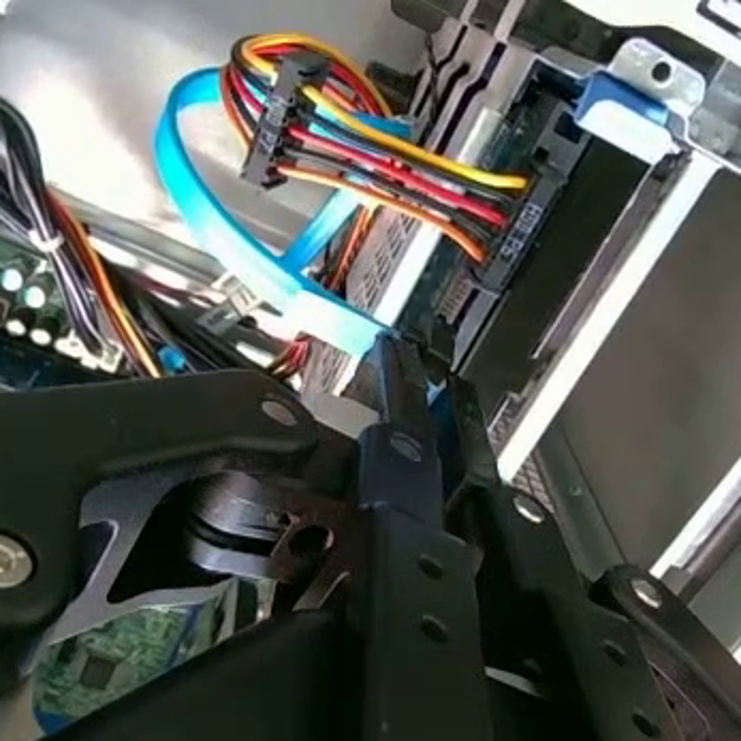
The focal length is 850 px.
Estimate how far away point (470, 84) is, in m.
0.192
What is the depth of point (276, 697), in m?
0.079
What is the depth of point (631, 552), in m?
0.240
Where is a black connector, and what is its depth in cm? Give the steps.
Pixel: (302, 71)
Endpoints: (260, 184), (309, 54)
Size in the image = √((309 - 260)² + (184 - 54)²) = 139 px
Real size ≈ 2.4 cm
Distance = focal length × real size / size in the image = 850 × 2.4 / 139 = 14.7 cm
